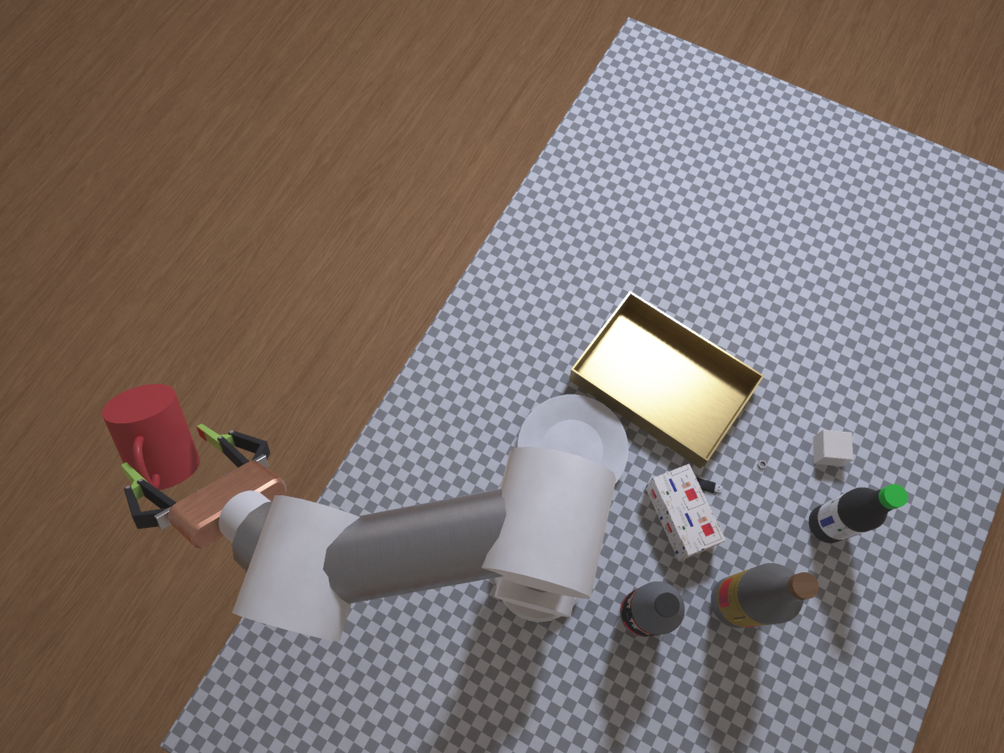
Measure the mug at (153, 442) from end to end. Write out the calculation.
Actual size ≈ 12.9 cm
Opposite edges: (132, 388), (171, 486)
Size in the image = √((171 - 132)² + (486 - 388)²) = 105 px
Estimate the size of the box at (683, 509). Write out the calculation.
Actual size ≈ 12.5 cm
Opposite edges: (666, 472), (702, 551)
Size in the image = √((702 - 666)² + (551 - 472)²) = 87 px
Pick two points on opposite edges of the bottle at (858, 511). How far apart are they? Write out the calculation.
Actual size ≈ 5.8 cm
Opposite edges: (851, 490), (866, 531)
Size in the image = √((866 - 851)² + (531 - 490)²) = 44 px
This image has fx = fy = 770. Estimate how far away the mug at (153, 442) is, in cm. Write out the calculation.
Depth = focal length · actual size / size in the image = 770 · 12.9 / 105 = 94.6 cm
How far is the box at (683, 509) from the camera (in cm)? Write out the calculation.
Depth = focal length · actual size / size in the image = 770 · 12.5 / 87 = 110.6 cm
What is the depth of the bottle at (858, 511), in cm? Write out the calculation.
Depth = focal length · actual size / size in the image = 770 · 5.8 / 44 = 101.5 cm
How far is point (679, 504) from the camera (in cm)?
114.7
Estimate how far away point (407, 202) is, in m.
2.357
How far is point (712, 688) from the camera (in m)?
1.127
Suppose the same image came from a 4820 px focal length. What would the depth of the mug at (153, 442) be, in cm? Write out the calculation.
Depth = focal length · actual size / size in the image = 4820 · 12.9 / 105 = 592.2 cm
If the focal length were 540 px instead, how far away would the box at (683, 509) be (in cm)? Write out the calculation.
Depth = focal length · actual size / size in the image = 540 · 12.5 / 87 = 77.6 cm
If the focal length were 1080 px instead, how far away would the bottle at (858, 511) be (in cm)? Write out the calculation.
Depth = focal length · actual size / size in the image = 1080 · 5.8 / 44 = 142.4 cm
